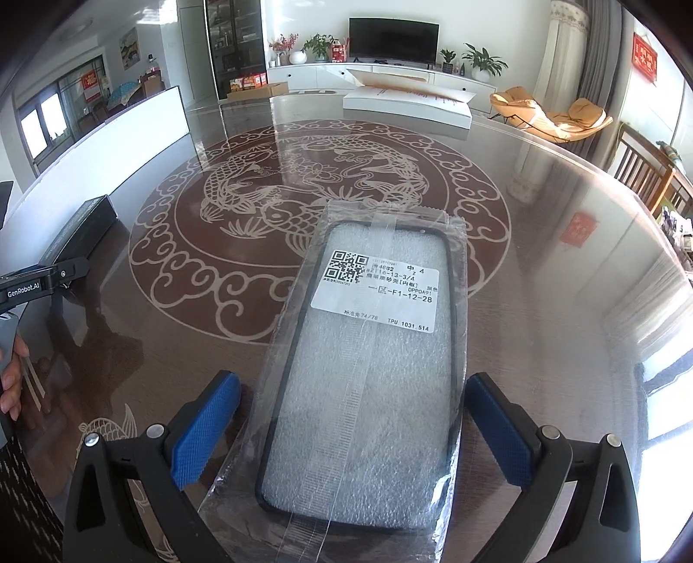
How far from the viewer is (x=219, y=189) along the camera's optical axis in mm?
208

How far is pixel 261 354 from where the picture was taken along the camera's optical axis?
0.119 m

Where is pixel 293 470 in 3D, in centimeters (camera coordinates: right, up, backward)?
(-2.1, -6.4, -8.1)

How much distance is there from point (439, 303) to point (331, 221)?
73 mm

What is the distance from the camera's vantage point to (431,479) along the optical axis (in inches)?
3.03

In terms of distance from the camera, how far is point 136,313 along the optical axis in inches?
5.15

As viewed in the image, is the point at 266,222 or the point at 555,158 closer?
the point at 266,222

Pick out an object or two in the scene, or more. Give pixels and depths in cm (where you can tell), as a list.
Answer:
- flat white carton (407, 106): 32.0 cm
- clear plastic bag (368, 360)
- pale fish medallion (173, 260): 15.7 cm

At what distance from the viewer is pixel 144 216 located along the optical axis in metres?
0.194

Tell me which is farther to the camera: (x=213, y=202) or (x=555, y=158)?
(x=555, y=158)

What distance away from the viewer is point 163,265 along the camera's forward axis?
15.5cm

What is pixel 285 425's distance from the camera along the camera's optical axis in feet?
0.297

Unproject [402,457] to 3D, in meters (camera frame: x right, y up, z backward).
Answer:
(0.018, -0.059, -0.083)

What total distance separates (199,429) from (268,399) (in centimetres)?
3.3

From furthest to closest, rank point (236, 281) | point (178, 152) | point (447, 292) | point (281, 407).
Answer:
point (178, 152) → point (236, 281) → point (447, 292) → point (281, 407)

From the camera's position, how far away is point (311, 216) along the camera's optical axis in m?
0.178

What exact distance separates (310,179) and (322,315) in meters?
0.145

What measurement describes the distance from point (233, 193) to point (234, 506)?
0.728 ft
